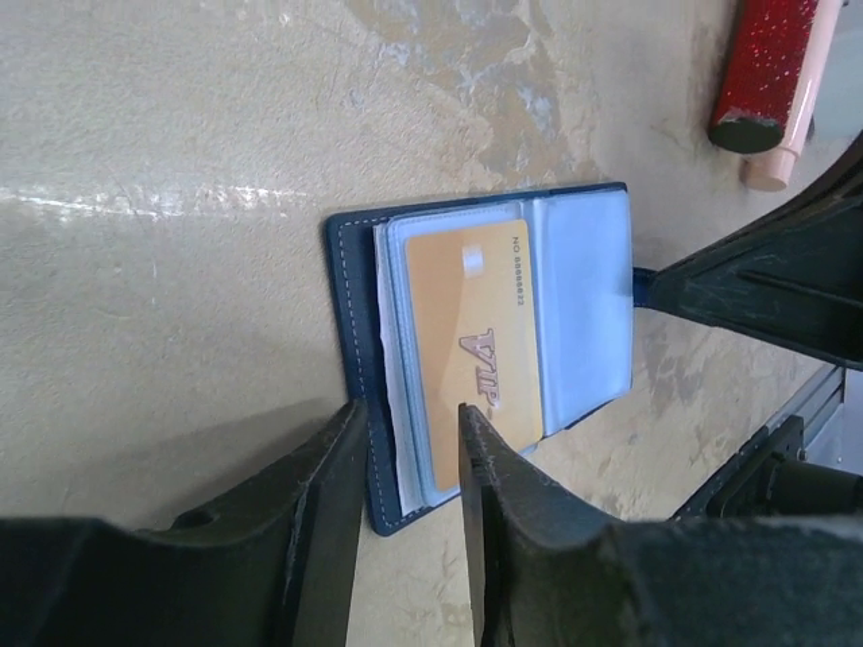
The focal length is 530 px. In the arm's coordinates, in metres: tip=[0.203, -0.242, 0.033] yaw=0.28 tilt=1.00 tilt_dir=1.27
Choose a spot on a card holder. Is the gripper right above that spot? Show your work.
Card holder: pixel (583, 252)
Where the gripper would land: (381, 406)
Offset right in the image: about 0.097 m
Offset up in the image: about 0.052 m
Image right, in the arm's axes = (cos(yaw), sin(yaw)) = (cos(0.28), sin(0.28)) = (0.961, 0.276)
Image up, in the arm's axes = (-sin(yaw), cos(yaw)) = (-0.276, 0.961)
Move = offset right * image right + offset up * image up = 0.097 * (0.961, 0.276) + 0.052 * (-0.276, 0.961) = (0.079, 0.077) m
Goal = tip + move = (0.203, -0.242) + (0.079, 0.077) = (0.282, -0.165) m
Length of the move = sqrt(0.079^2 + 0.077^2) = 0.110 m
Lined up (within 0.02 m)? 0.110 >= 0.02, so no
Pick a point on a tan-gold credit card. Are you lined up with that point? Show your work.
Tan-gold credit card: pixel (472, 289)
Where the gripper would land: (381, 406)
Offset right in the image: about 0.032 m
Offset up in the image: about 0.036 m
Image right, in the arm's axes = (cos(yaw), sin(yaw)) = (cos(0.28), sin(0.28)) = (0.961, 0.276)
Image up, in the arm's axes = (-sin(yaw), cos(yaw)) = (-0.276, 0.961)
Move = offset right * image right + offset up * image up = 0.032 * (0.961, 0.276) + 0.036 * (-0.276, 0.961) = (0.021, 0.043) m
Goal = tip + move = (0.203, -0.242) + (0.021, 0.043) = (0.224, -0.199) m
Length of the move = sqrt(0.021^2 + 0.043^2) = 0.048 m
Lined up (within 0.02 m)? 0.048 >= 0.02, so no
